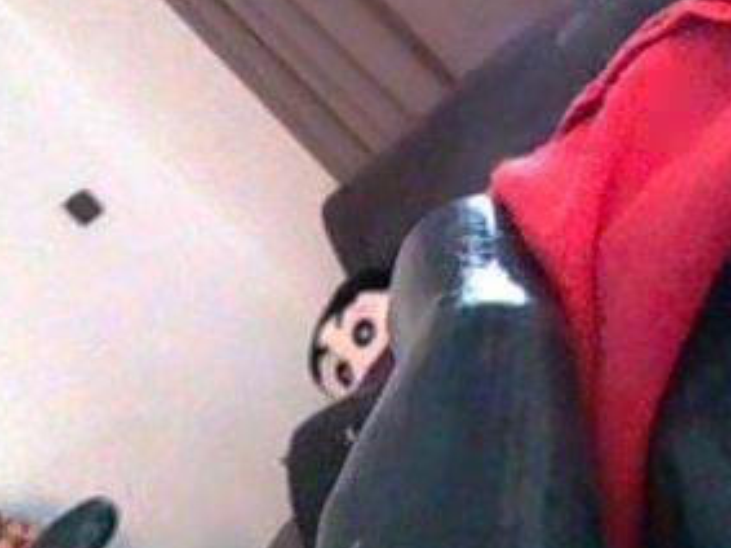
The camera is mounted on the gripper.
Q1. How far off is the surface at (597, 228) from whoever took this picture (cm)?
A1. The surface at (597, 228) has a depth from the camera of 7.2 cm.

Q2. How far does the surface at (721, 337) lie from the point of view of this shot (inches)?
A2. Relative to the camera, the surface at (721, 337) sits at a depth of 2.5 in.

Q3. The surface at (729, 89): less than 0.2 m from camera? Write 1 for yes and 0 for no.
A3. 1

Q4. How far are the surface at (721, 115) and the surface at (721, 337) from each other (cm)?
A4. Measured point to point, the surface at (721, 115) and the surface at (721, 337) are 1.8 cm apart.

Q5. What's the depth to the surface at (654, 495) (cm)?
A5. From where the picture was taken, the surface at (654, 495) is about 5.9 cm away.

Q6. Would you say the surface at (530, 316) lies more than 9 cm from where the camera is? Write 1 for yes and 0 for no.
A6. 0

